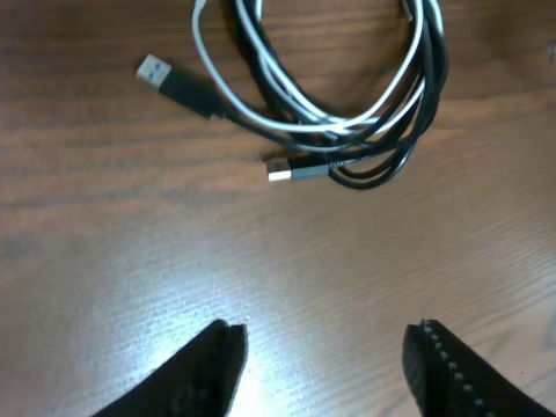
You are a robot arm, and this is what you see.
(1) How far do I need to slide sideways to line up with the black USB plug @ [191, 92]?
Solution: left 6.9 centimeters
(2) Tool frame: the black USB plug @ [191, 92]'s up/down offset from the tool axis?
Solution: up 4.1 centimeters
(3) How far forward, along the gripper's axis, is the black USB plug @ [191, 92] from the tips of the jaws?
Solution: 12.9 centimeters
